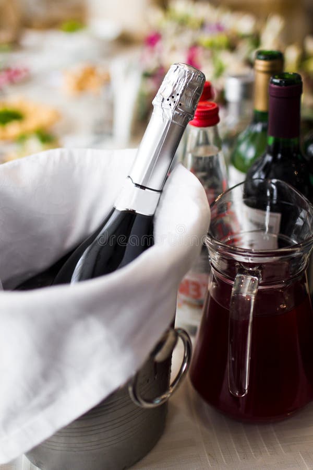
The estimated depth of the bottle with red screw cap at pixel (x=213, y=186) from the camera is 79.4 centimeters.
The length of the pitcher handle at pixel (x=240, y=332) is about 9.7 centimeters.
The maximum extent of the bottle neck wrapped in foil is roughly 11.8 centimeters.
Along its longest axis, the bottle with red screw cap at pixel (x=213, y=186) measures 23.5 centimeters.
